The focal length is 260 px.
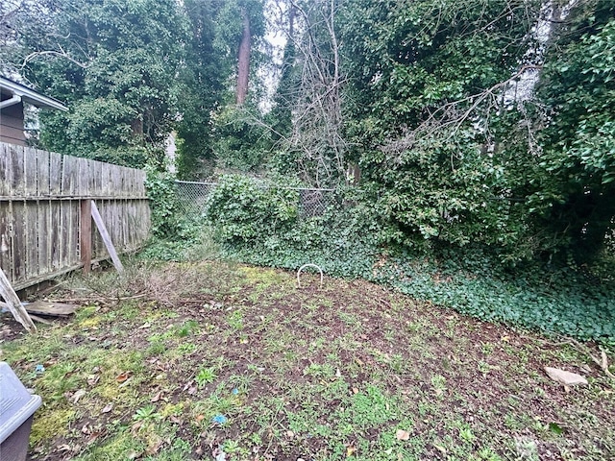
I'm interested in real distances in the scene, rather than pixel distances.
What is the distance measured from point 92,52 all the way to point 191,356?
10.0 meters

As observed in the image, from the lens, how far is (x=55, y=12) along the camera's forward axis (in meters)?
7.48

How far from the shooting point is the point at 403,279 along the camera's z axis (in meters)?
4.67

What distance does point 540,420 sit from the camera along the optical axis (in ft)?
6.75

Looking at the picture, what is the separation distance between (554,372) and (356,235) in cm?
325

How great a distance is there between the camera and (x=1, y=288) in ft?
8.37

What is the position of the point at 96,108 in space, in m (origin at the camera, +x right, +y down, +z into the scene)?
(-5.91, -3.43, 7.38)

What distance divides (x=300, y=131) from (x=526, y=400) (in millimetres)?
5976

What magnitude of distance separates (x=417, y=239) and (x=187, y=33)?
33.2ft

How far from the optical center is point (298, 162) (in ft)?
21.0

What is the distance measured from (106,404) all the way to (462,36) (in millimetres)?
6450

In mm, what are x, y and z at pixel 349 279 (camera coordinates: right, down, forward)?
(784, 910, 4938)

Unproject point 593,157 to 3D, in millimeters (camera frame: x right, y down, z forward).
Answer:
(3101, -787, 2857)

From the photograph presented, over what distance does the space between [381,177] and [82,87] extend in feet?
30.1

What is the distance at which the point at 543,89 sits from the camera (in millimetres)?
3746

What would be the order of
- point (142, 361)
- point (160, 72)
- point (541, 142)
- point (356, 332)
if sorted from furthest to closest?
point (160, 72) > point (541, 142) > point (356, 332) > point (142, 361)

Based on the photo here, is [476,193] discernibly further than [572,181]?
Yes

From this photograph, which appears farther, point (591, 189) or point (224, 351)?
point (591, 189)

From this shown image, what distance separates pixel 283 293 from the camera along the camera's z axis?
4.08m

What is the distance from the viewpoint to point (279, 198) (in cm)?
548

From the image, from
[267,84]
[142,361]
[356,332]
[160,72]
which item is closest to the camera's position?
[142,361]

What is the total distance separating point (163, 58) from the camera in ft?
28.4

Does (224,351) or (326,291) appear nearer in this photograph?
(224,351)
